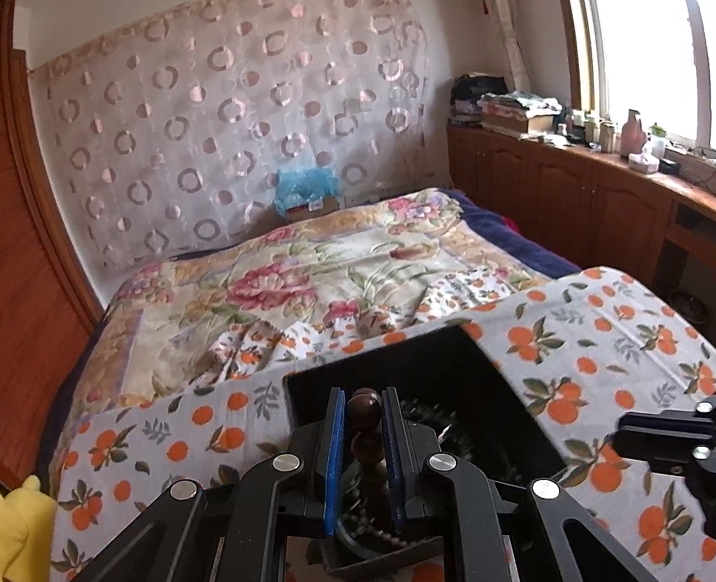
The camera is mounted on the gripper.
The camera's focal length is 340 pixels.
If I'm looking through this camera, how far away is point (376,35)? (in millimeters)
1542 mm.
How far off is point (385,581) from whoever took this picture? (in millimeters)
136 mm.
How far away does point (503,66) sit from the point where this was shot? (in millimeters)
1613 mm.
Which is at a greater distance from the camera, point (522,411) or point (182,465)?
Point (182,465).
I'd like to know which is nearer the camera: point (305,147) or point (90,391).
Point (90,391).
Distance of point (376,35) relative to point (182,465)? (in millimeters)
2120 mm.
